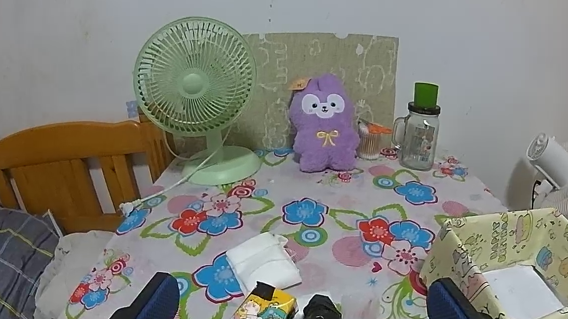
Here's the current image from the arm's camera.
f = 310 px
Operator: If a spotlight sweeping sideways lit the green fan first and then the purple plush, which way was it moving, right or left?
Robot: right
Operator: If this photo were mirrored left-to-right, would the purple plush then appear to the left of the green fan?
Robot: yes
